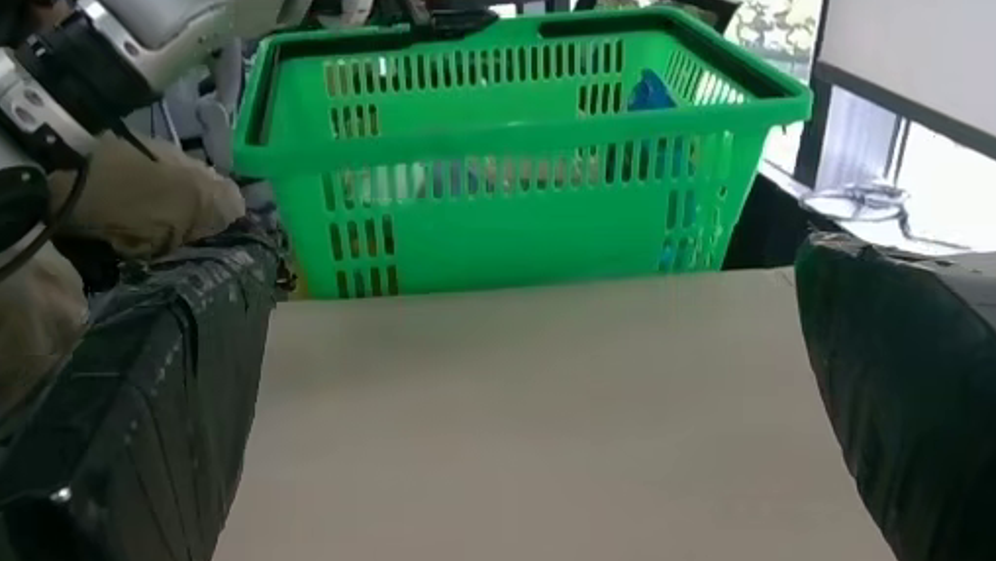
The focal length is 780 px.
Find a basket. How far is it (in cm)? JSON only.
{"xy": [602, 189], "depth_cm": 54.1}
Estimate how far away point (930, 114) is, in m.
0.978
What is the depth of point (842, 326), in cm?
9.0
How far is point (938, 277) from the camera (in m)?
0.077
